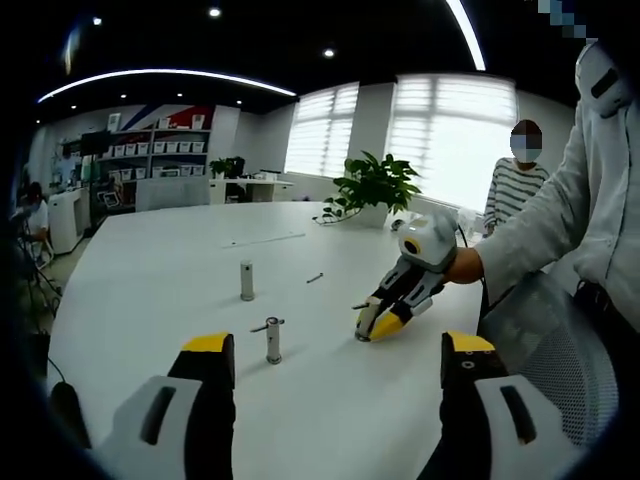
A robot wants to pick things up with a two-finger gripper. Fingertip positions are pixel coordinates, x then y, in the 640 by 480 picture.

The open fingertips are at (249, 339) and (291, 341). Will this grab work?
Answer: Yes

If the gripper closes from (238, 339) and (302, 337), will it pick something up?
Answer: Yes

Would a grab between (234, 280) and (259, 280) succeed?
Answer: Yes

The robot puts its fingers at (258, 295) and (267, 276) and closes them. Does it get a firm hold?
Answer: No

